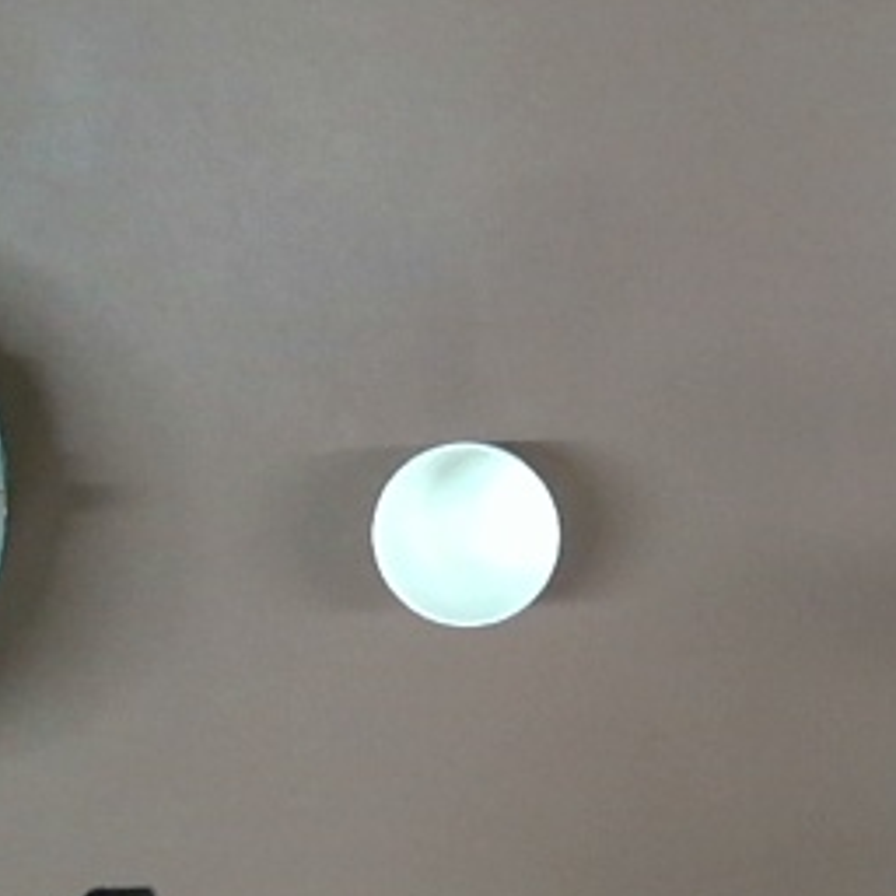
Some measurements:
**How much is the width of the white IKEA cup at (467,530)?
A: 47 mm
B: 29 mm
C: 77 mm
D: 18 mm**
C

